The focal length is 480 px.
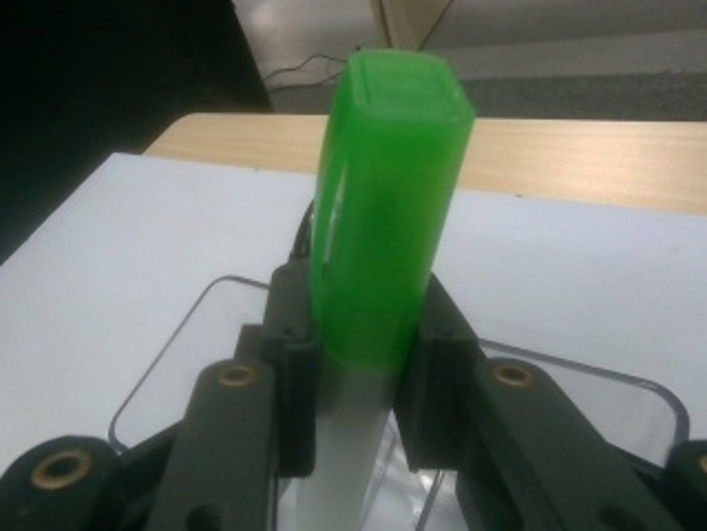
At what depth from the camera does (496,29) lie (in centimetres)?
179.1

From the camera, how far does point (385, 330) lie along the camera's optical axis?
0.079 meters

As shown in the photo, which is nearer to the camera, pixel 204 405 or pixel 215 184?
pixel 204 405

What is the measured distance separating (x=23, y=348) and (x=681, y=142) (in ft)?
1.471

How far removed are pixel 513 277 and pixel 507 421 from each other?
0.199 meters

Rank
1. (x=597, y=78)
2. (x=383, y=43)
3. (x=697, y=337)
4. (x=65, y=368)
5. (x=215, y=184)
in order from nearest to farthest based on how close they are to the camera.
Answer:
(x=697, y=337), (x=65, y=368), (x=215, y=184), (x=597, y=78), (x=383, y=43)

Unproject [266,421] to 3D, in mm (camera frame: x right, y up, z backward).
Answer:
(-11, -20, -60)

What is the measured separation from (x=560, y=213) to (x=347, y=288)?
0.227 m

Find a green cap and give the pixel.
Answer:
(389, 222)

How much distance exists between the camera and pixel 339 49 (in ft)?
6.704

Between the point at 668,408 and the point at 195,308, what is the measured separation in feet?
0.799

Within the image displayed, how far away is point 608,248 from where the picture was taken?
0.249m

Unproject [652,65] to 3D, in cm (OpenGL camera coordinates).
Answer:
(83.5, 56.3, -143.1)

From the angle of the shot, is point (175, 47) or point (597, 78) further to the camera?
point (597, 78)

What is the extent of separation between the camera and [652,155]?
1.011 feet

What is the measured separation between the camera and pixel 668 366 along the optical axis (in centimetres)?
20.6

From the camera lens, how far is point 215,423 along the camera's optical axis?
0.193 feet

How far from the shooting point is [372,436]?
9.4 cm

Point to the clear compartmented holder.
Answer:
[171, 355]
